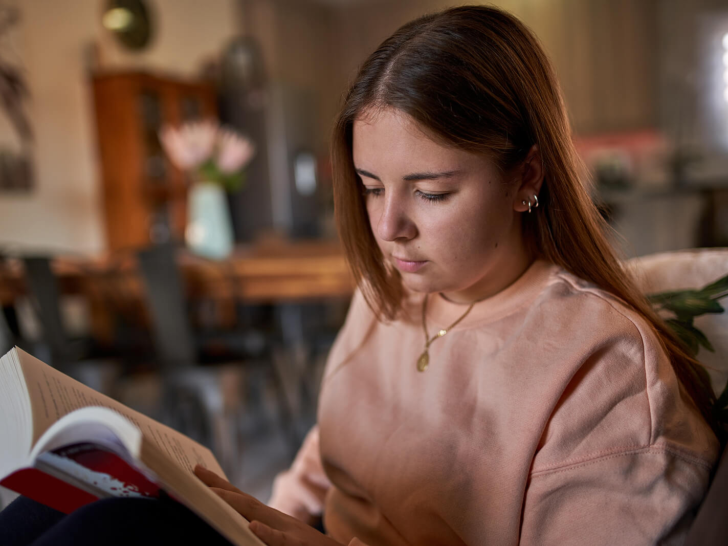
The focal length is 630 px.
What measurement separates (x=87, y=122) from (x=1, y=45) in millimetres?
749

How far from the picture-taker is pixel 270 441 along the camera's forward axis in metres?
2.55

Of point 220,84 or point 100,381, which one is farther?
point 220,84

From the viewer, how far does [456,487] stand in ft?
2.20

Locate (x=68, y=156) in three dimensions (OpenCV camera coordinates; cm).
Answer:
(-193, -76, 407)

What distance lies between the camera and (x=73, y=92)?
4.11m

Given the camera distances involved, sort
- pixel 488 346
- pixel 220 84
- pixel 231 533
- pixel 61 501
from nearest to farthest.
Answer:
pixel 231 533, pixel 61 501, pixel 488 346, pixel 220 84

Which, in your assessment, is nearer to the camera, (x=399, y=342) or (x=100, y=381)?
(x=399, y=342)

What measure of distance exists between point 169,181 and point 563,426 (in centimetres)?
440

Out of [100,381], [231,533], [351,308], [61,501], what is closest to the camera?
[231,533]

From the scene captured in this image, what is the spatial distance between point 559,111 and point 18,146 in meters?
3.77

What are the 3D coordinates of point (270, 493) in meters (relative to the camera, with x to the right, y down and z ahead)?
(-0.31, 0.72, 2.05)

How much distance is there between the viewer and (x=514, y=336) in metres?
0.70

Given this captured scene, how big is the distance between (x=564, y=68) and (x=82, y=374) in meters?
4.54

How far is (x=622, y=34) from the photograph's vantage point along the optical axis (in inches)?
200

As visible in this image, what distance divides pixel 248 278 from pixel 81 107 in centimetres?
262

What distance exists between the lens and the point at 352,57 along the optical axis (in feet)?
20.6

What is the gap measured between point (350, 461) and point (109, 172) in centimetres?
397

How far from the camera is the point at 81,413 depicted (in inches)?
17.6

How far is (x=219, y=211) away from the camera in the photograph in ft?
9.16

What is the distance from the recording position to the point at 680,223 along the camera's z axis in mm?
2602

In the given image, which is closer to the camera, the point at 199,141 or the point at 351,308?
the point at 351,308

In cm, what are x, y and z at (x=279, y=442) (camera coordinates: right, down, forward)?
(-34, 69, 253)
